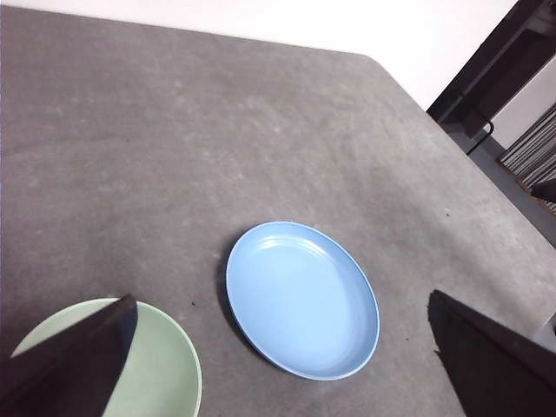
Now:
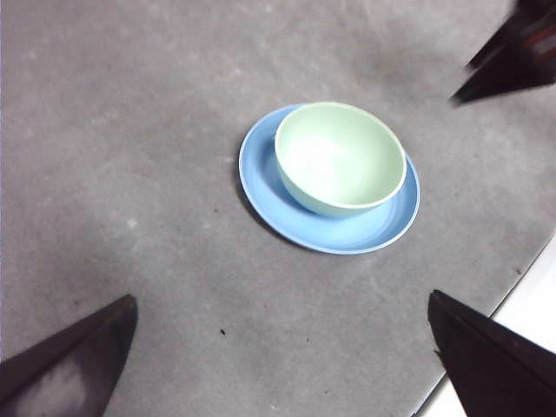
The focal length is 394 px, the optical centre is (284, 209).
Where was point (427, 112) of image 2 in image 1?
[392, 255]
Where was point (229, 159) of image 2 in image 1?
[217, 255]
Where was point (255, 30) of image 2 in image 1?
[262, 144]
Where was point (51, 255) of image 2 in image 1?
[21, 314]
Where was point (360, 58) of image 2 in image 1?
[345, 193]
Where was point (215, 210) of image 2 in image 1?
[193, 303]
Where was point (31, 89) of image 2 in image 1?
[48, 142]
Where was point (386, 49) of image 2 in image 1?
[366, 191]
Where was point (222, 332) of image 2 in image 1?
out of view
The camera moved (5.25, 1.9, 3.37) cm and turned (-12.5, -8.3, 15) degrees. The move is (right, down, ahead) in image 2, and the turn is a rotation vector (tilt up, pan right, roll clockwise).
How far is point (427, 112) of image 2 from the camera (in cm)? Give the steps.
In image 1: (392, 255)
Lens distortion: small
Without the rotation = (392, 255) rotated by (12.5, 8.3, -15) degrees = (454, 130)
Disparity in x = 454 − 427 = 27 px
Pixels from centre = 454 − 284 = 170 px
Depth = (focal length × move right − pixels from centre × move ahead) ÷ disparity = (394 × 5.25 − 170 × 3.37) ÷ 27 = (2068.5 − 572.9) ÷ 27 = 1495.6 ÷ 27 = 55.4 cm
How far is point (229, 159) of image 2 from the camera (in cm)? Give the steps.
In image 1: (217, 255)
Lens distortion: small
Without the rotation = (217, 255) rotated by (12.5, 8.3, -15) degrees = (277, 178)
Disparity in x = 277 − 229 = 48 px
Pixels from centre = 277 − 284 = -7 px
Depth = (focal length × move right − pixels from centre × move ahead) ÷ disparity = (394 × 5.25 − (-7) × 3.37) ÷ 48 = (2068.5 − (-23.59)) ÷ 48 = 2092.09 ÷ 48 = 43.6 cm
